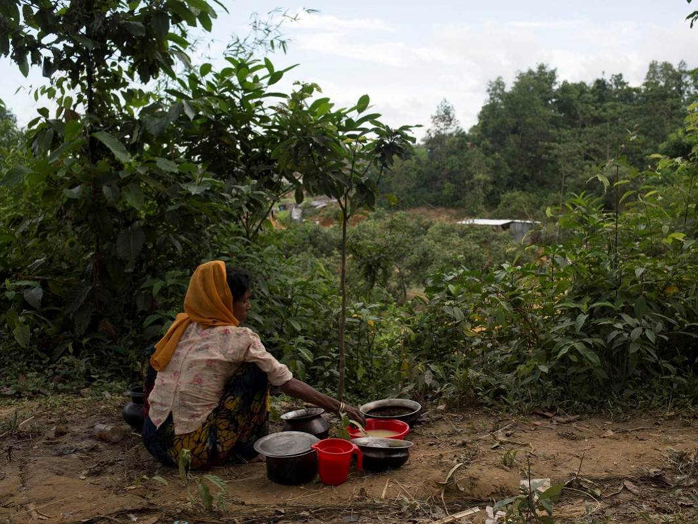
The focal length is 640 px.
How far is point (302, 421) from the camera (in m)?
2.94
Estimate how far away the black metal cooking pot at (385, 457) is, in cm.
266.2
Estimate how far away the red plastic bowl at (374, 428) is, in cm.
307.2
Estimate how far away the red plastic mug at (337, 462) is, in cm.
254.1
